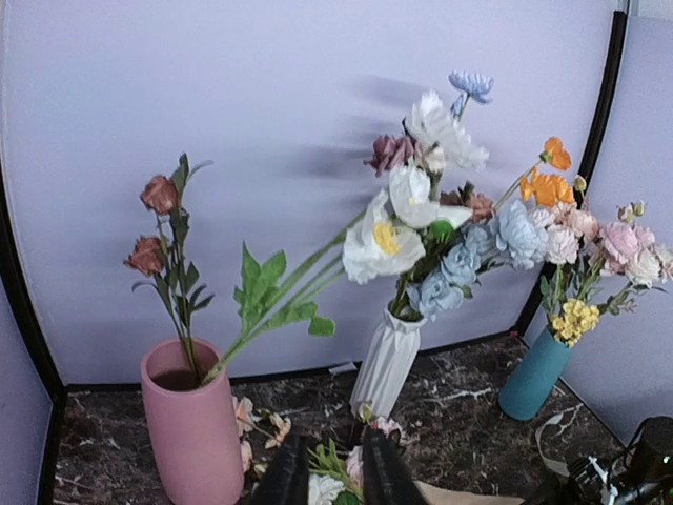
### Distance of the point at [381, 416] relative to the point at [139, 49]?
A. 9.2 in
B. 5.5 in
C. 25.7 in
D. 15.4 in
C.

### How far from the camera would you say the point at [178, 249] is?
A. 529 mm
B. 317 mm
B.

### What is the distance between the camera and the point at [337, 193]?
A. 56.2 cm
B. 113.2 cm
A.

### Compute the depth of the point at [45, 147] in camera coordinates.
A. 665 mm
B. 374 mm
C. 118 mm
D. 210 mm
B.

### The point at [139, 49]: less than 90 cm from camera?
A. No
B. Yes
B.

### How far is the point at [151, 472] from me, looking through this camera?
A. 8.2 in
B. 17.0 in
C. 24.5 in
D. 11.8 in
B.

